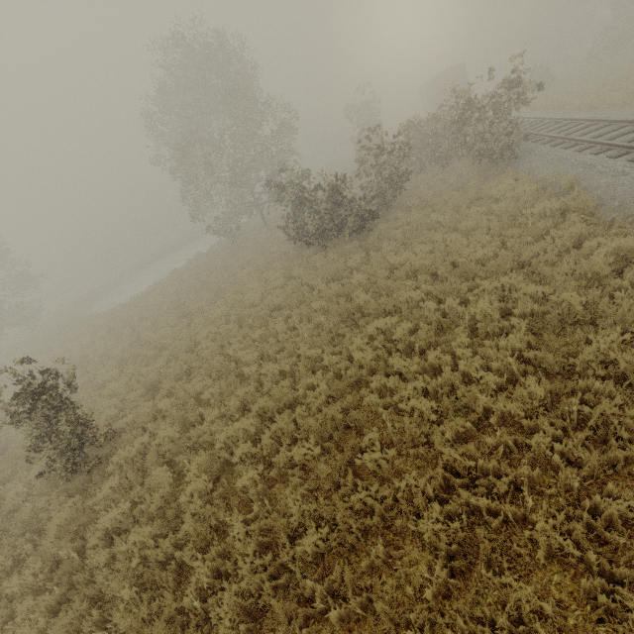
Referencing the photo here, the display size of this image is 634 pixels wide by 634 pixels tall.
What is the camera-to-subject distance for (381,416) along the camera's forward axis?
20.6 ft

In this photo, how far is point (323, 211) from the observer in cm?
1577

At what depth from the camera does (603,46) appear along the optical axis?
2847 centimetres

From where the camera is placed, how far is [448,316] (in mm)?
7590

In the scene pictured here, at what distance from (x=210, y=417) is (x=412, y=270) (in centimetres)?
768

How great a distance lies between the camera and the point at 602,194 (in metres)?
8.87

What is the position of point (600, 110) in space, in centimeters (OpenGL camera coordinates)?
(1434, 1044, -1602)

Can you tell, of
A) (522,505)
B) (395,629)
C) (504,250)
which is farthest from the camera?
(504,250)

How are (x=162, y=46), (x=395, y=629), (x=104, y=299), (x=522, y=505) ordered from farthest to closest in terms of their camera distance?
(x=104, y=299)
(x=162, y=46)
(x=522, y=505)
(x=395, y=629)

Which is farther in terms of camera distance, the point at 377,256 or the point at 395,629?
the point at 377,256

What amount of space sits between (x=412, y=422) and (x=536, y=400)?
195 cm

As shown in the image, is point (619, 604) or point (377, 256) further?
point (377, 256)

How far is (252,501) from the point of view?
5762 millimetres

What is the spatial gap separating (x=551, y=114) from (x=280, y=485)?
986 inches

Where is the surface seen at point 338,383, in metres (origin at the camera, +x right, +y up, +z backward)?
(0.46, -1.44, -6.82)

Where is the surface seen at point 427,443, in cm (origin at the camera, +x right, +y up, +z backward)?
(190, -217, -544)

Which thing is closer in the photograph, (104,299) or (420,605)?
(420,605)

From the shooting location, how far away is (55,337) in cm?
2823

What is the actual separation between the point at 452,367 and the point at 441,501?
2.77m

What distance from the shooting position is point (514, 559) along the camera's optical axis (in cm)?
375

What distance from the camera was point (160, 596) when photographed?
16.4ft
